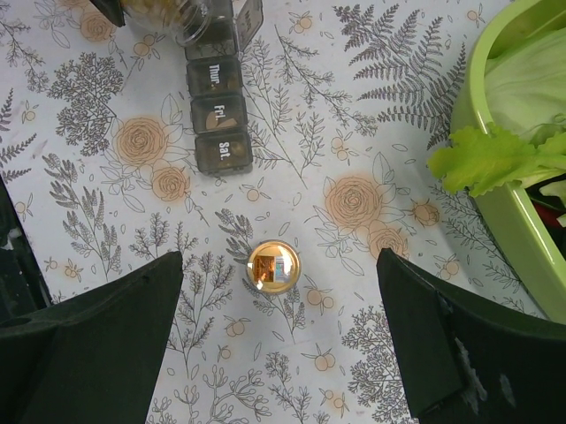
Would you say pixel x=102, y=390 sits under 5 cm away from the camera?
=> no
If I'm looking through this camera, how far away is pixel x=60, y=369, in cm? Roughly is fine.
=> ~7 cm
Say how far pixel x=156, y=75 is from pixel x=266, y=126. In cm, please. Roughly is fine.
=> ~10 cm
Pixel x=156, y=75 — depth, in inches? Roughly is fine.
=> ~11 in
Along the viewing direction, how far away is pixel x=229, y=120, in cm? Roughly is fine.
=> ~25 cm
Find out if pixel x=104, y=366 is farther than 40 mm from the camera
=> yes
